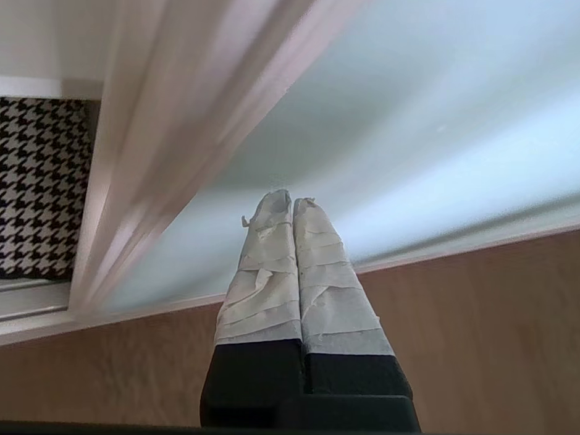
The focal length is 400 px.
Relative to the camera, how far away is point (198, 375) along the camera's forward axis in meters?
0.714

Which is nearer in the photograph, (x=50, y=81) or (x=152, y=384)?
(x=50, y=81)

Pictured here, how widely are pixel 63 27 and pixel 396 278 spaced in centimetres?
93.9

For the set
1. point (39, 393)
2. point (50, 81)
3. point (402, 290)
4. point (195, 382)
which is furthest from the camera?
point (402, 290)

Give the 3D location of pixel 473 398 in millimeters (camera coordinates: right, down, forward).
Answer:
(459, 458, 1054)

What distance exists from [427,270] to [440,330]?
0.510ft

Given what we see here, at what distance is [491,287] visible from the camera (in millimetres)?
1229

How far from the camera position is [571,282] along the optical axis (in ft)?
4.646

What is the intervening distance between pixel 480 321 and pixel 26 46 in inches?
48.35

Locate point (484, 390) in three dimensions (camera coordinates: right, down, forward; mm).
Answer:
(501, 449, 1087)

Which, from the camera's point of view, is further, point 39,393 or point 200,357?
point 200,357

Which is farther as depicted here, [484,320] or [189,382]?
[484,320]

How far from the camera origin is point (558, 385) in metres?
1.244

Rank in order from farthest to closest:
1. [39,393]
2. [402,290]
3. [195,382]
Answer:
[402,290] → [195,382] → [39,393]

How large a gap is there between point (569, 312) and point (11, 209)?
61.99 inches

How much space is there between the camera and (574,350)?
1335 mm

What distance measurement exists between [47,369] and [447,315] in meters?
0.933

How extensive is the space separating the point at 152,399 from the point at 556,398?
1.162 metres

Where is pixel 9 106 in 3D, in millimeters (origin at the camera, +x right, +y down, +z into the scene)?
(-370, -147, 496)

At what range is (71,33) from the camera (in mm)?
212

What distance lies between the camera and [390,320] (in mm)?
976

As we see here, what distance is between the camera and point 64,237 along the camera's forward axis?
0.496 m

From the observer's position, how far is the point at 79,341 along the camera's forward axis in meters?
0.629
